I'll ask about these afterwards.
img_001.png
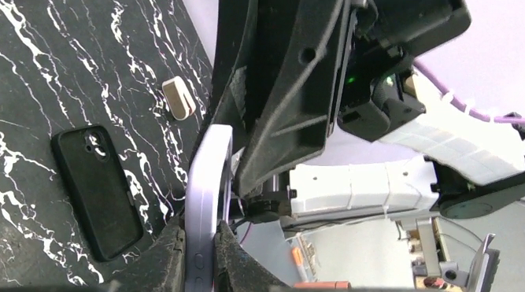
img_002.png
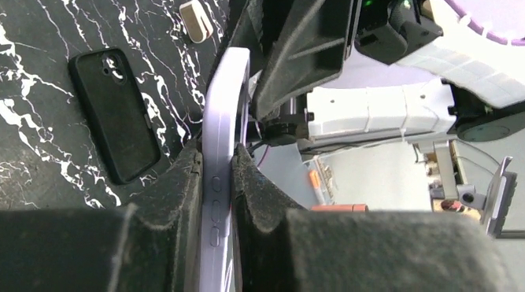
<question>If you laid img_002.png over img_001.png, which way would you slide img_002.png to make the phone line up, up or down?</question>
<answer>down</answer>
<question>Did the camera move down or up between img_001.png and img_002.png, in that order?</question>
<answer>down</answer>
